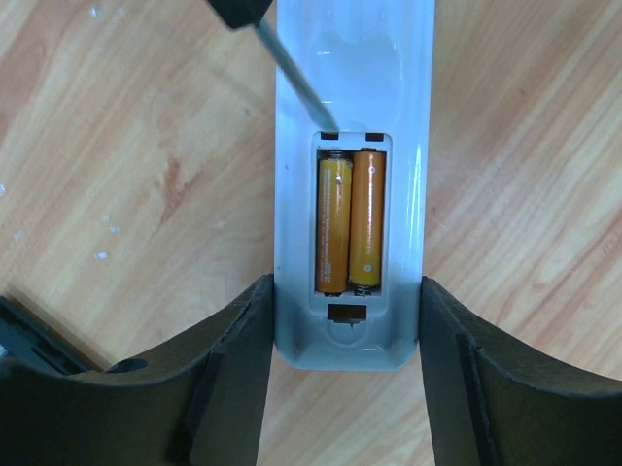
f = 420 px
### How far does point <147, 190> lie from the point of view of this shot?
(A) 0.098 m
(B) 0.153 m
B

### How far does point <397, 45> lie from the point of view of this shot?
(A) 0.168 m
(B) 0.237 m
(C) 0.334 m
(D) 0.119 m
D

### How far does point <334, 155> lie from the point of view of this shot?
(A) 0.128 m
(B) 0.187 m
A

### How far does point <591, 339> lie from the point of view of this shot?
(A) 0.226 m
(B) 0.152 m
B

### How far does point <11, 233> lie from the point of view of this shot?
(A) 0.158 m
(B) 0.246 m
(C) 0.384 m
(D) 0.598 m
A

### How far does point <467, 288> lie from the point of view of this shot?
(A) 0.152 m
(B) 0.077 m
A

